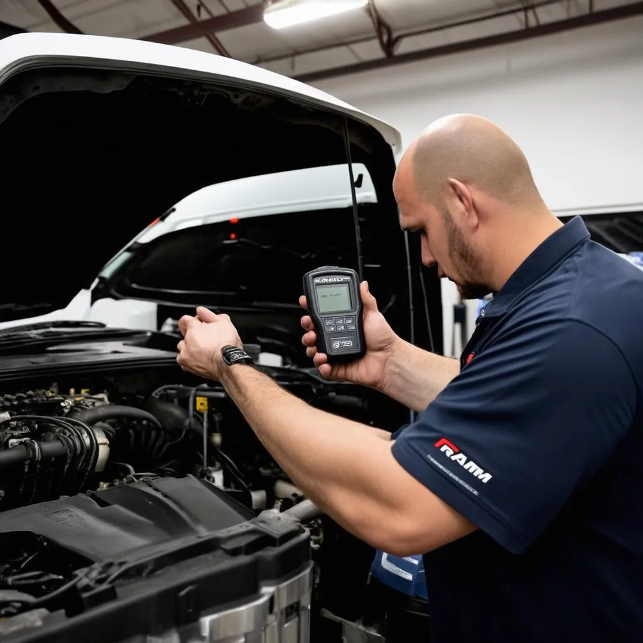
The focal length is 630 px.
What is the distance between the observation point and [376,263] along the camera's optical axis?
230 centimetres

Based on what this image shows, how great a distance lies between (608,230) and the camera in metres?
4.82

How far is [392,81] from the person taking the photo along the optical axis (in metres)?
5.93

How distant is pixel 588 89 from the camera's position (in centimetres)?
486

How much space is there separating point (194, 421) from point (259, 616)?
1.01m

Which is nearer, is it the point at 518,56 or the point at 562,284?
the point at 562,284

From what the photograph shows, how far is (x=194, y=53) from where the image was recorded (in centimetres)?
157

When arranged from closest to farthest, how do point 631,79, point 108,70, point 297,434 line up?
point 297,434 → point 108,70 → point 631,79

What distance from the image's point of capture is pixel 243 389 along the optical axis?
121 cm

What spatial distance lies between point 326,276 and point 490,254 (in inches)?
19.9

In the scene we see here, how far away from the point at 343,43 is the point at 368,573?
5136mm

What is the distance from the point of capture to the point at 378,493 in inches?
37.5

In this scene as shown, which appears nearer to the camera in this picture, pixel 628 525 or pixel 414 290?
pixel 628 525

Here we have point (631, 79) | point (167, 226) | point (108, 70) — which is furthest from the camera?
point (631, 79)

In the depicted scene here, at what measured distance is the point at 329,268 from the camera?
1578 mm

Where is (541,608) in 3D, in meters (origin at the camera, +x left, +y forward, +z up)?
(-0.35, 1.01, -0.46)

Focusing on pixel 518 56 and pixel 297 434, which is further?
pixel 518 56

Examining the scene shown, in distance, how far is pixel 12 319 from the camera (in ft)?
7.55

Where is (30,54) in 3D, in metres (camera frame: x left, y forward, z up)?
(0.60, 1.29, 0.55)

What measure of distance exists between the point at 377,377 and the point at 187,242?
1.51m

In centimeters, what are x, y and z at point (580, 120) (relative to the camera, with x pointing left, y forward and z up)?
(-201, 491, 156)

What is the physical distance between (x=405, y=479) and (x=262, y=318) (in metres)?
1.96

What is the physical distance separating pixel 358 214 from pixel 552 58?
3685 mm
